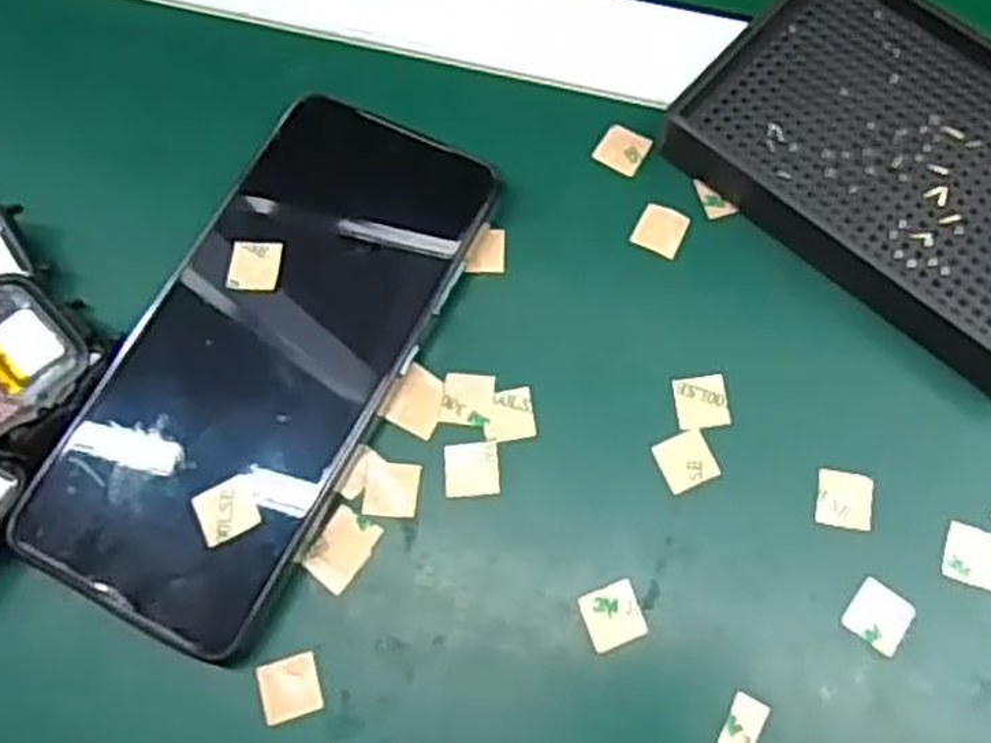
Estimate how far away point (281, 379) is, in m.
0.289
